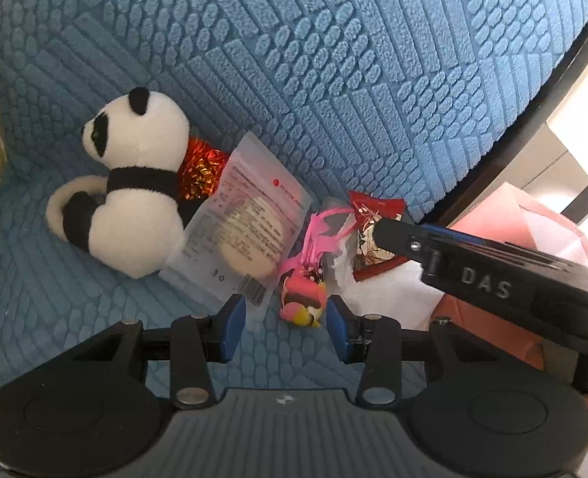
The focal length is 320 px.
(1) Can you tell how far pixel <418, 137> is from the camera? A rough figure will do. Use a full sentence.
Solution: In this image, the depth of pixel <418, 137> is roughly 21 centimeters.
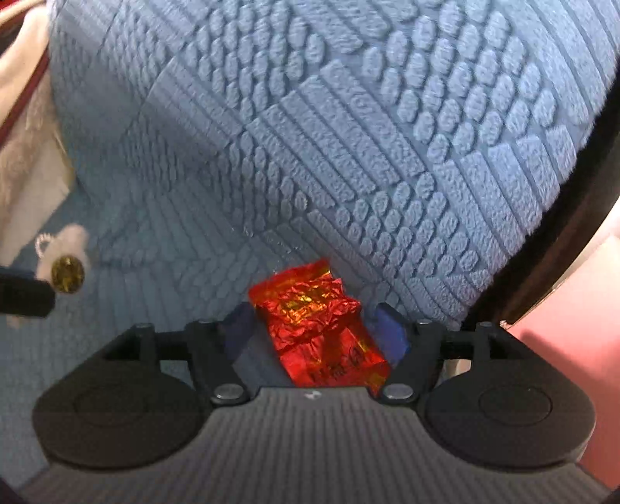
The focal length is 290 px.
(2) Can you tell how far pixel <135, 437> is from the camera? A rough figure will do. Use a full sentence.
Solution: In this image, the depth of pixel <135, 437> is roughly 4 centimeters.
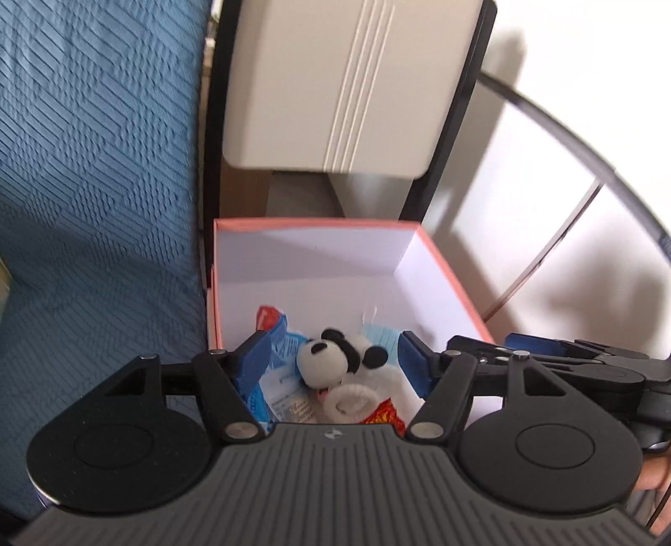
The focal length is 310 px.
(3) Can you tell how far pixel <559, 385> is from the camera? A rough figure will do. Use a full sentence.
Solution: In this image, the depth of pixel <559, 385> is roughly 7 centimeters.
